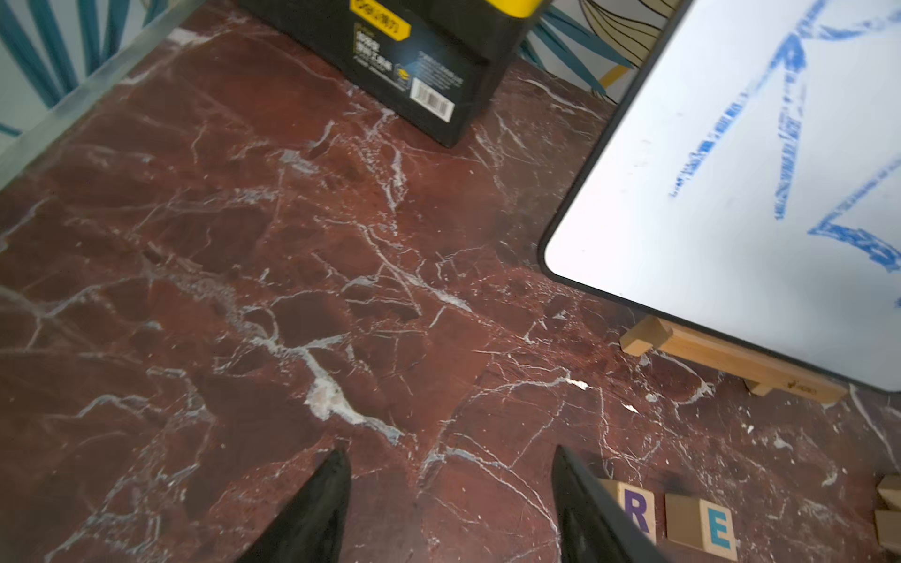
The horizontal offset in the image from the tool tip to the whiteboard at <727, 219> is 18.3 cm to the right.
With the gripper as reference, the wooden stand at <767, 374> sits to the right.
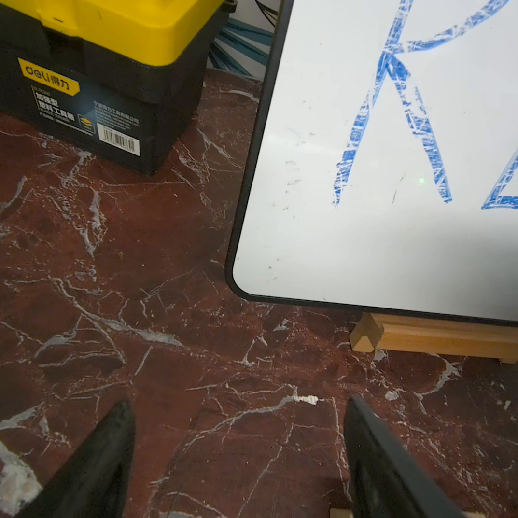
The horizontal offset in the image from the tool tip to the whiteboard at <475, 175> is 15.1 cm to the right.
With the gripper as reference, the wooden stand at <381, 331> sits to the right.
